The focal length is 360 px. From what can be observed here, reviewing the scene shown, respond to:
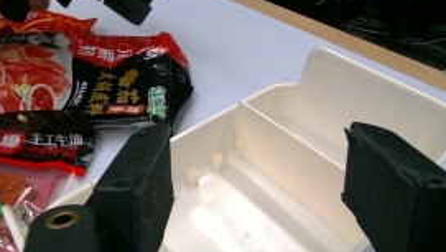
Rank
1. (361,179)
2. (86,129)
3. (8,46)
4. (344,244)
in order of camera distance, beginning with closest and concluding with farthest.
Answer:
1. (361,179)
2. (344,244)
3. (86,129)
4. (8,46)

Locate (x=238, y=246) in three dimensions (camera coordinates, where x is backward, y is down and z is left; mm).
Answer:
(-245, 82, -10)

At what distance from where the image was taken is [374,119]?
0.264m

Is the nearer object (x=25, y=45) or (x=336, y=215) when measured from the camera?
(x=336, y=215)

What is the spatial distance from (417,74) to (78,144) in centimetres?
39.0

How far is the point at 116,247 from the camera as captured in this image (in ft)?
0.233

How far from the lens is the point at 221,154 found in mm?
291

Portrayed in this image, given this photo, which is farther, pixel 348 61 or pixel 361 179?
pixel 348 61

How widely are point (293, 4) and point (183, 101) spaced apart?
150.8cm

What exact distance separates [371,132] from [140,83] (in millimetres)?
290

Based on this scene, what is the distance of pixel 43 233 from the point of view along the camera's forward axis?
0.061 meters

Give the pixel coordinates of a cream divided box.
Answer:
[374,69]

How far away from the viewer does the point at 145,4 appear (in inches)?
13.44

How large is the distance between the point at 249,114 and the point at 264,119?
0.053 ft

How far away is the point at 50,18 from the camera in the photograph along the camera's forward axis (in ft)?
1.611

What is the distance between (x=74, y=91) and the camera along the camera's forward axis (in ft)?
1.139

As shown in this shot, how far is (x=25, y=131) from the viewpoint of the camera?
0.313m

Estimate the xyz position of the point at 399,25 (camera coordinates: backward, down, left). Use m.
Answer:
(-1.757, -0.500, -0.877)
